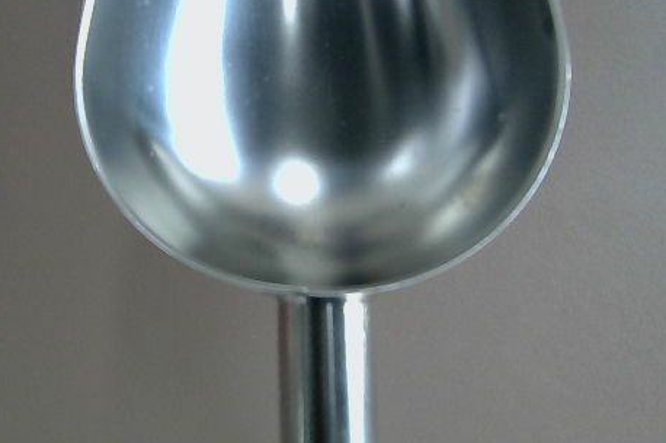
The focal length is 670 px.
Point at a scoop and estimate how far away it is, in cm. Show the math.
Position in the image: (323, 68)
Edge pixels: (108, 188), (534, 188)
Size in the image = 534 - 108 = 426 px
Actual size ≈ 8.9 cm
Depth = focal length * actual size / size in the image = 670 * 8.9 / 426 = 14.0 cm
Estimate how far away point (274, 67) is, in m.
0.142
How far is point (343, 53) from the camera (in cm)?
14.4
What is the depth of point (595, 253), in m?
0.310
